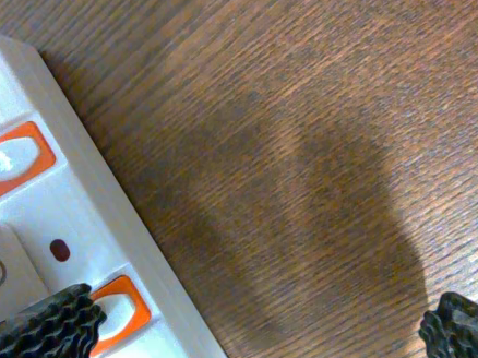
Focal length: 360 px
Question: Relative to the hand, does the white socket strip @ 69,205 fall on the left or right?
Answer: Left

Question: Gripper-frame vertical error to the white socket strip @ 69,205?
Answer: 21mm up

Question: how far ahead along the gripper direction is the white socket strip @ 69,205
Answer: 17mm

